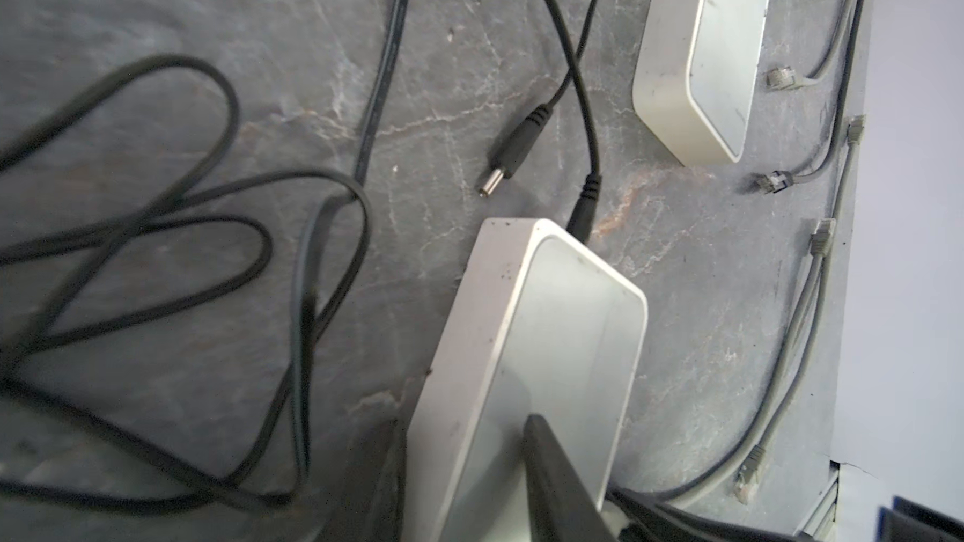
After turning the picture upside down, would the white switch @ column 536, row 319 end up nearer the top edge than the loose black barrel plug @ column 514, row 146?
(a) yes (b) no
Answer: (a)
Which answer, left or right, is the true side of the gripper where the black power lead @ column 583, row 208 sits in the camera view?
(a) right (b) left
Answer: (a)
